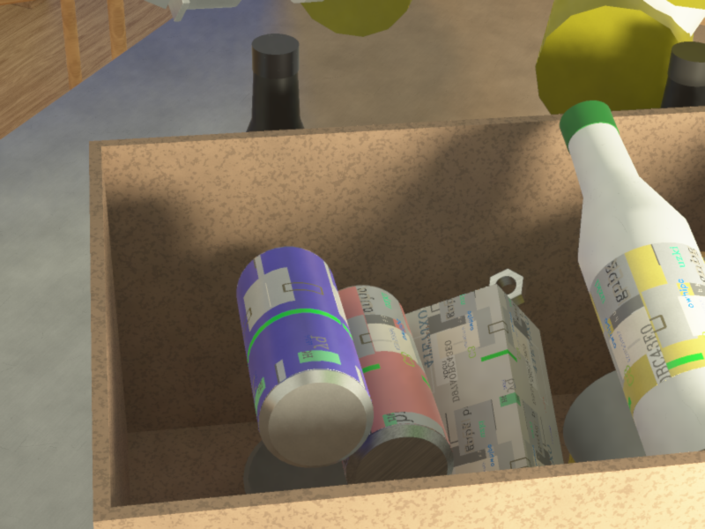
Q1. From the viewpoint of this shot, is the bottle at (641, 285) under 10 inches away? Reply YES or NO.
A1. NO

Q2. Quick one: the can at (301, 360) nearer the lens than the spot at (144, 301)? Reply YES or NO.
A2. YES

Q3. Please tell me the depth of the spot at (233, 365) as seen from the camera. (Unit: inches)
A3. 34.7 inches

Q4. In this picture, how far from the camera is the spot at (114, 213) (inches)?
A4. 31.6 inches

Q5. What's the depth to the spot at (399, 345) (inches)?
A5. 27.9 inches

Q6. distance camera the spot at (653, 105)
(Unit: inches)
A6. 37.3 inches

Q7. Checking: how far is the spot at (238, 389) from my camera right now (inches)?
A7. 35.2 inches

